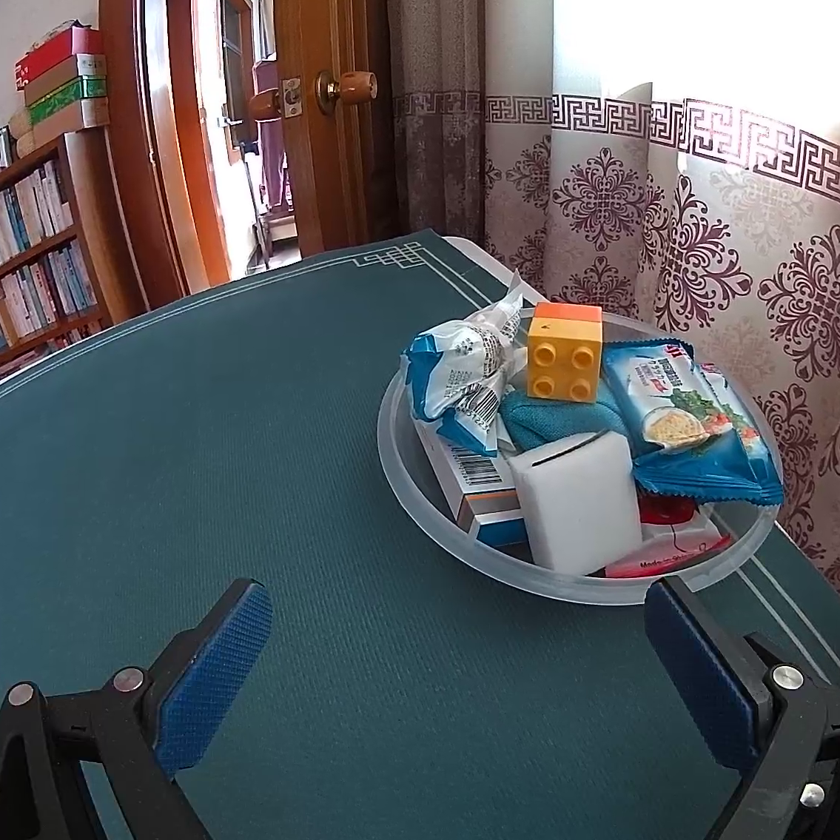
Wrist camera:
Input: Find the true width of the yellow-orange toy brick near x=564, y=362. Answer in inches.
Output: 1.2 in
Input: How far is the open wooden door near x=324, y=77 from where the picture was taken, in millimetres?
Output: About 450 mm.
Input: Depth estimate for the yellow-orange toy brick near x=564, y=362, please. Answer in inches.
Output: Maybe 7.4 in.
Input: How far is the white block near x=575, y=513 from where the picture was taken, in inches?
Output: Maybe 6.8 in.
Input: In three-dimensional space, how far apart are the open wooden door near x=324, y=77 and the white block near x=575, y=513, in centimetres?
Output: approx 64.5 cm
